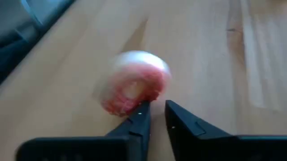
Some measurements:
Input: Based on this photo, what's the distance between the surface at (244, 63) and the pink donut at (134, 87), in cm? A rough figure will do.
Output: 9
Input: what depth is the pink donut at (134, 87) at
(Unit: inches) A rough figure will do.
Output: 4
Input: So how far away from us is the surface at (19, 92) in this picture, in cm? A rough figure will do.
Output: 13
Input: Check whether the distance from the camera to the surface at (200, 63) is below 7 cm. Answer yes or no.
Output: no
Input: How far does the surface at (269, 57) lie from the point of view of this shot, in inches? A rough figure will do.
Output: 4
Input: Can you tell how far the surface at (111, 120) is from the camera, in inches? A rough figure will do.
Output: 4
